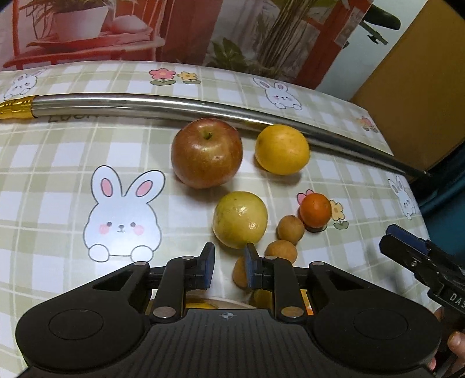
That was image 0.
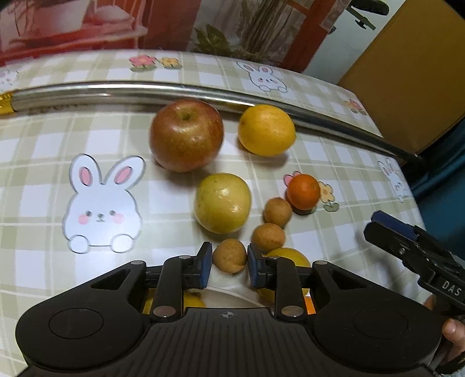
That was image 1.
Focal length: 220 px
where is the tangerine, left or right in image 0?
Right
